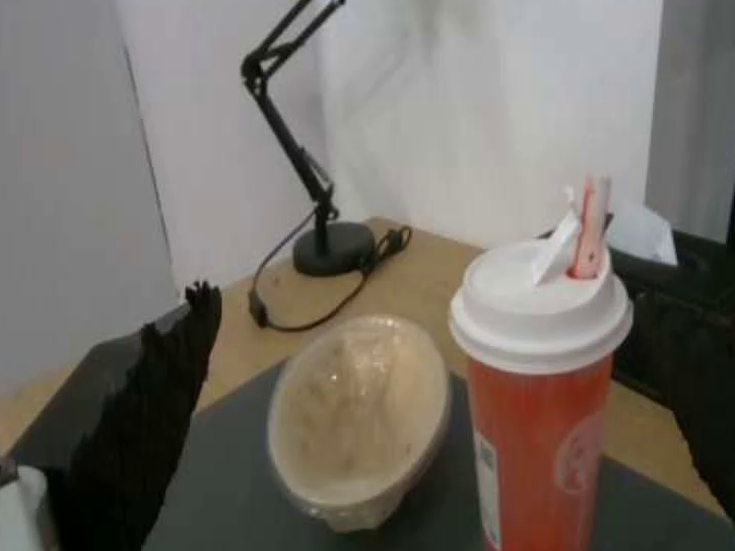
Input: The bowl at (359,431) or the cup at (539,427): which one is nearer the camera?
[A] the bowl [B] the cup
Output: [B]
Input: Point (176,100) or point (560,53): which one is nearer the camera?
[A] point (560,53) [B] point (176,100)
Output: [A]
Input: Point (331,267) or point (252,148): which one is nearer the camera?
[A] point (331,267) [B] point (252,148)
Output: [A]
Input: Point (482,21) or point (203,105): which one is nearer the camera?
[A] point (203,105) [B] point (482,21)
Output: [B]
